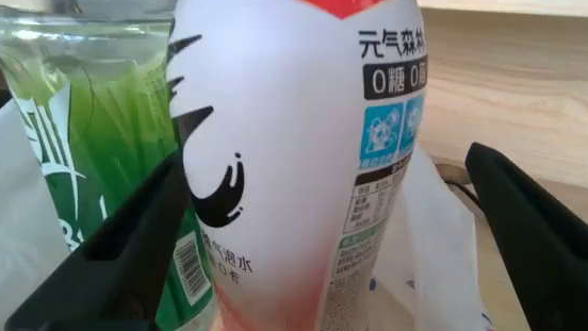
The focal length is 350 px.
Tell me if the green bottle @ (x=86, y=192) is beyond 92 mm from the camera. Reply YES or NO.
YES
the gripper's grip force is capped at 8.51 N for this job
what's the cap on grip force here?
the grip force is capped at 8.51 N.
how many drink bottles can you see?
two bottles
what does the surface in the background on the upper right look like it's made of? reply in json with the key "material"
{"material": "wood"}
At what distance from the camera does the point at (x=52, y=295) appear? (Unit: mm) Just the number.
67
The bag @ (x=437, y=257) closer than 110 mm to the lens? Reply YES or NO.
NO
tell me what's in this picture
a mostly white bottle with chinese writing stands next to a green one, with white plastic around them, light wood behind and dark gripper fingers at the sides.
